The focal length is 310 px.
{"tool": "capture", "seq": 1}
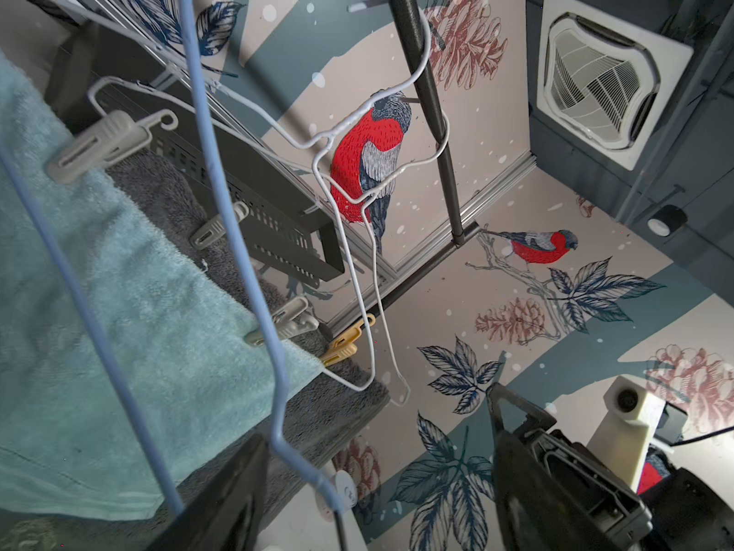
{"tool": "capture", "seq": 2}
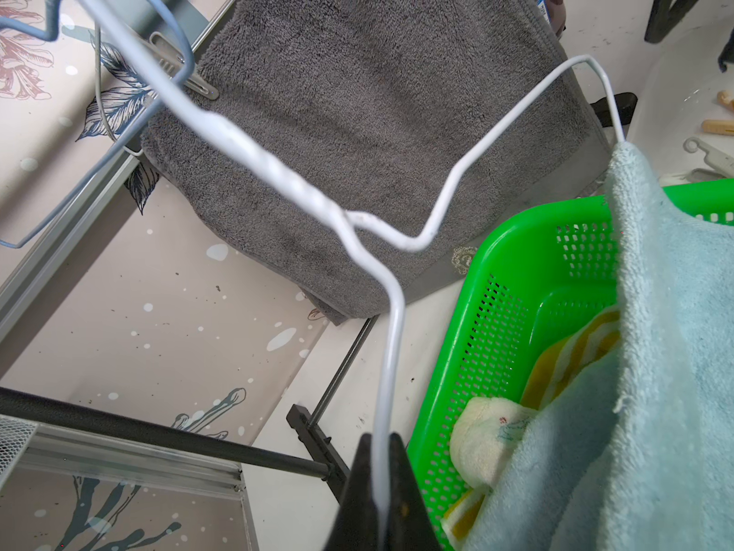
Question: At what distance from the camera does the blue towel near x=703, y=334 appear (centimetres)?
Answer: 18.4

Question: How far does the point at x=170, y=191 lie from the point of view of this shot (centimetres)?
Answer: 50.7

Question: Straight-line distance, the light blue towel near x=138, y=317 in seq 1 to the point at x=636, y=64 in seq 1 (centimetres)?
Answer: 250.3

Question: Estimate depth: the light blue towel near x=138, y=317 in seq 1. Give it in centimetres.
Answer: 22.6

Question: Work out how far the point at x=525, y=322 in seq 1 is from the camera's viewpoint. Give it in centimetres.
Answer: 76.1

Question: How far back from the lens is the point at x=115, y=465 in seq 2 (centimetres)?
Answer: 52.3

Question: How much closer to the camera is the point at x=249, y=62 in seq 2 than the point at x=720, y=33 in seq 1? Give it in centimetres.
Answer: 106.0

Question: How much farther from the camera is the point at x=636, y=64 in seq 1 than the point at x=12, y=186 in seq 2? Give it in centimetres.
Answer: 124.5

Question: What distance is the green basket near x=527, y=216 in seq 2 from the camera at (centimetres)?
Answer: 30.3

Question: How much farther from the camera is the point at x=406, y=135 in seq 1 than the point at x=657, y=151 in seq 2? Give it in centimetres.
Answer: 31.4

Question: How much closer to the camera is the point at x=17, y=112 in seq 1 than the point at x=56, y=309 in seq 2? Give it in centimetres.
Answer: 28.8

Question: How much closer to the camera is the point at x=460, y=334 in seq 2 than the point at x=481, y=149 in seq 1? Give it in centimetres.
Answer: 49.8

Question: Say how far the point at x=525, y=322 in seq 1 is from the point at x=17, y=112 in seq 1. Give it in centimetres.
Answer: 85.3

